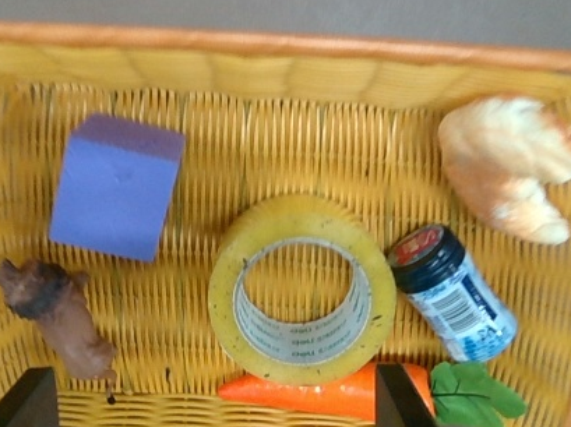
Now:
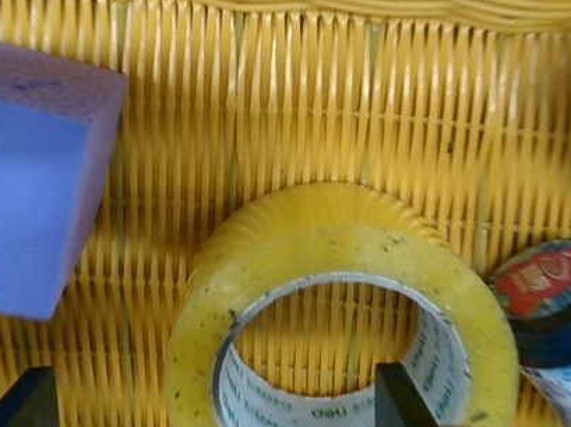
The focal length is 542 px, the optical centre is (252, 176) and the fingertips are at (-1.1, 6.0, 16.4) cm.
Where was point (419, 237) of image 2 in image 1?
[341, 220]
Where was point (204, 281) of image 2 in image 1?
[229, 243]
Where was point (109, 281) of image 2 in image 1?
[171, 252]
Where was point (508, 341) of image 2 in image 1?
[390, 274]
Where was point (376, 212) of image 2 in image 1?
[325, 209]
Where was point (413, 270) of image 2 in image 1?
[337, 236]
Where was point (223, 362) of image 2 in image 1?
[239, 288]
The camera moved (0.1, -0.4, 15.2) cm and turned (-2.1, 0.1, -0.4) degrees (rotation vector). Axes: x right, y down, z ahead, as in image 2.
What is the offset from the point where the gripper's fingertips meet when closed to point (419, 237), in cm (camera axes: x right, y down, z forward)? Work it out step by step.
Same point in image 1: (341, 220)
Lens distortion: small
Corrected for the turn = (341, 220) rotated by (2.1, -0.1, 0.4) degrees = (340, 201)
Parallax in x = 340 - 419 = -79 px
Pixels from centre = 340 - 252 = 88 px
Depth = (focal length × move right - pixels from centre × move ahead) / parallax = (542 × 0.1 - 88 × 15.2) / (-79) = (54.2 - 1337.6) / (-79) = -1283.4 / (-79) = 16.2 cm
Right of the camera = (x - centre x) × depth / focal length = (419 - 252) × 16.2 / 542 = 5.0 cm
Down from the camera = (y - centre y) × depth / focal length = (237 - 176) × 16.2 / 542 = 1.8 cm
From the fingertips = (right, down, depth) - fingertips = (5.0, 1.8, 16.2) - (-1.1, 6.0, 16.4) = (6.1, -4.2, -0.2) cm
Between the fingers? no
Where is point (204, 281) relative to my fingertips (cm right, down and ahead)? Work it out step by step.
Same point in image 1: (229, 243)
Lens distortion: small
Corrected for the turn = (229, 243) rotated by (2.1, -0.1, 0.4) degrees = (228, 223)
Parallax in y = 223 - 281 = -58 px
Pixels from centre = 223 - 176 = 47 px
Depth = (focal length × move down - pixels from centre × move ahead) / parallax = (542 × (-0.4) - 47 × 15.2) / (-58) = (-216.8 - 714.4) / (-58) = -931.2 / (-58) = 16.1 cm
Right of the camera = (x - centre x) × depth / focal length = (204 - 252) × 16.1 / 542 = -1.4 cm
Down from the camera = (y - centre y) × depth / focal length = (281 - 176) × 16.1 / 542 = 3.1 cm
From the fingertips = (right, down, depth) - fingertips = (-1.4, 3.1, 16.1) - (-1.1, 6.0, 16.4) = (-0.3, -2.9, -0.3) cm
Between the fingers? no
